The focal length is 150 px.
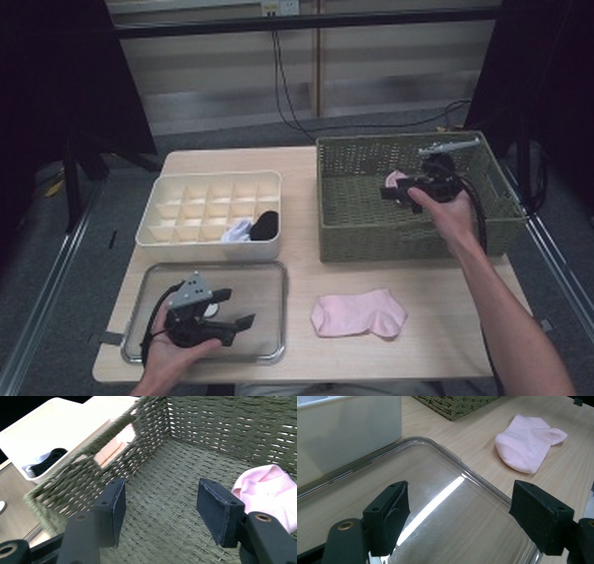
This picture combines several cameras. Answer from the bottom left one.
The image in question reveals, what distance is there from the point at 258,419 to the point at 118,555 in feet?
0.870

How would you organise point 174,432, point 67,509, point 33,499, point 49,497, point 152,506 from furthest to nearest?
point 174,432 > point 152,506 > point 67,509 > point 49,497 > point 33,499

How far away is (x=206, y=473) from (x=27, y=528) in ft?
1.136

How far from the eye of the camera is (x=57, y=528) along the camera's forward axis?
0.147 metres

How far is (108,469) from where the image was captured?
0.776 ft

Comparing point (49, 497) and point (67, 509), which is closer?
point (49, 497)

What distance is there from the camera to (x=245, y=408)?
19.8 cm

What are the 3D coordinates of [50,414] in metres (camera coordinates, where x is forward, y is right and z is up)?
(0.459, -0.297, 0.198)

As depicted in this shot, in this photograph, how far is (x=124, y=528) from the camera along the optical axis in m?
0.235

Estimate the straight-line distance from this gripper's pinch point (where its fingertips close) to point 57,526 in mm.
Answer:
117

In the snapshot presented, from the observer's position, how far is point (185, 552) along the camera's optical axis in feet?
0.645

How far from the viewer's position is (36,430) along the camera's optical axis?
0.446m

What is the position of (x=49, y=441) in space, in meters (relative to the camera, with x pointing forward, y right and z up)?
(0.450, -0.295, 0.112)

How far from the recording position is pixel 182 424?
0.940 feet

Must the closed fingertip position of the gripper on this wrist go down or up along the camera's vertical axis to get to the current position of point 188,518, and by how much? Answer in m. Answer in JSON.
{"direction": "down", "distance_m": 0.050}

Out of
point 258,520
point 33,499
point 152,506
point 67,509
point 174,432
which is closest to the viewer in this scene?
point 258,520

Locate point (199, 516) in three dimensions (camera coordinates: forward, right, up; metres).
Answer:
(0.218, 0.073, -0.053)

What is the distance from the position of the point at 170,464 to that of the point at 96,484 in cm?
13.7

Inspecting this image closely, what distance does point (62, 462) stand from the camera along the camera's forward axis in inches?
10.33

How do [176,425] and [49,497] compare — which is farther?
[176,425]

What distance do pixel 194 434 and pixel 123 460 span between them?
143 mm

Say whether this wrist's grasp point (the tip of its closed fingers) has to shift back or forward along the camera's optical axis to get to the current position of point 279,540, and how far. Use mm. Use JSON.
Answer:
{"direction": "back", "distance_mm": 59}

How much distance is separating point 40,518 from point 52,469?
138 millimetres

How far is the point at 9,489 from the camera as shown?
37.3 centimetres

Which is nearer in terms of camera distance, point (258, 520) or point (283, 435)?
point (258, 520)

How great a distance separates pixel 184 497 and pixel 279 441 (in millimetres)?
148

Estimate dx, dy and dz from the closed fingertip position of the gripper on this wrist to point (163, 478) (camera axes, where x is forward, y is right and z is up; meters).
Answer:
(0.158, 0.018, 0.007)
